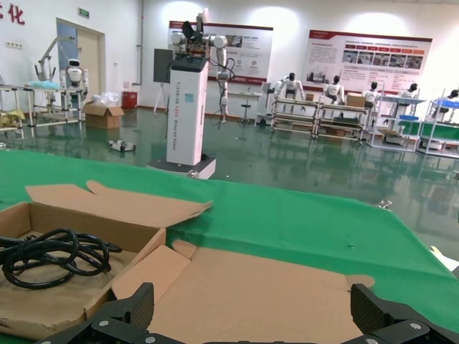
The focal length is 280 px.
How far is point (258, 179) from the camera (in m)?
3.365
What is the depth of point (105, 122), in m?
5.086
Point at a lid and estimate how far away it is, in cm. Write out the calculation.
Position in the image: (142, 209)
Endpoints: (26, 187), (194, 217)
Apparent size = sqrt((194 - 26)^2 + (217 - 187)^2) = 171 px
True size ≈ 33.3 cm
Distance from the camera = focal length * true size / apparent size = 280 * 33.3 / 171 = 54.5 cm
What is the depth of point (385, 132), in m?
5.674
